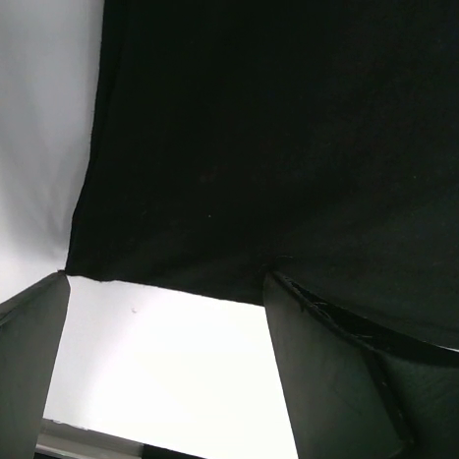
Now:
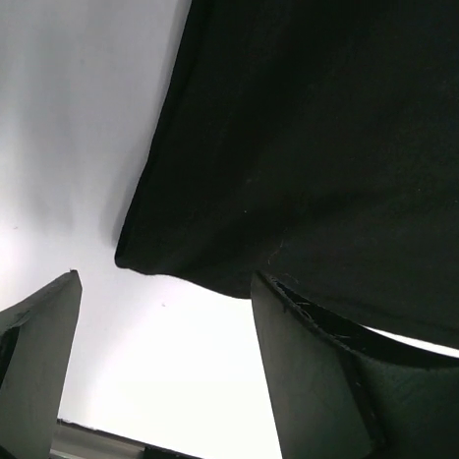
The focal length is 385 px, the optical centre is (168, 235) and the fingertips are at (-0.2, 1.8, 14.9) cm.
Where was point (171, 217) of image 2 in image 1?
[120, 220]
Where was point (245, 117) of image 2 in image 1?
[190, 105]
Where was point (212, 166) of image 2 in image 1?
[159, 163]
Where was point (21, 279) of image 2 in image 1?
out of view
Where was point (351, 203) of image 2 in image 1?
[332, 197]
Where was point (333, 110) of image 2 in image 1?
[297, 89]
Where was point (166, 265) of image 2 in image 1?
[121, 271]
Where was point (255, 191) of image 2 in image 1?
[213, 188]
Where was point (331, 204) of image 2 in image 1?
[308, 200]
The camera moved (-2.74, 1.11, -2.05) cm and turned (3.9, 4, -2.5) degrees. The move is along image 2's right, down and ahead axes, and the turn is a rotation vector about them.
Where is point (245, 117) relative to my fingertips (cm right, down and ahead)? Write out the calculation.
Match in image 1: (190, 105)
Lens distortion: small
Without the rotation = (190, 105) rotated by (-3.9, -4, 2.5) degrees = (168, 134)
Disparity in x = 168 − 245 = -77 px
Pixels from centre = 168 − 168 = 0 px
Depth = (focal length × move right − pixels from centre × move ahead) / disparity = (385 × (-2.74) − 0 × (-2.05)) / (-77) = (-1054.9 − 0) / (-77) = -1054.9 / (-77) = 13.7 cm
Right of the camera = (x − centre x) × depth / focal length = (245 − 168) × 13.7 / 385 = 2.7 cm
Down from the camera = (y − centre y) × depth / focal length = (117 − 235) × 13.7 / 385 = -4.2 cm
Offset = (right, down, depth) − fingertips = (2.7, -4.2, 13.7) − (-0.2, 1.8, 14.9) = (2.9, -6.0, -1.2) cm
Between the fingers? no
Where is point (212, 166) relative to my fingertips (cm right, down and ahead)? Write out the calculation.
Match in image 1: (159, 163)
Lens distortion: small
Without the rotation = (159, 163) rotated by (-3.9, -4, 2.5) degrees = (135, 189)
Disparity in x = 135 − 212 = -77 px
Pixels from centre = 135 − 168 = -33 px
Depth = (focal length × move right − pixels from centre × move ahead) / disparity = (385 × (-2.74) − (-33) × (-2.05)) / (-77) = (-1054.9 − 67.65) / (-77) = -1122.55 / (-77) = 14.6 cm
Right of the camera = (x − centre x) × depth / focal length = (212 − 168) × 14.6 / 385 = 1.7 cm
Down from the camera = (y − centre y) × depth / focal length = (166 − 235) × 14.6 / 385 = -2.6 cm
Offset = (right, down, depth) − fingertips = (1.7, -2.6, 14.6) − (-0.2, 1.8, 14.9) = (1.9, -4.4, -0.3) cm
Between the fingers? no
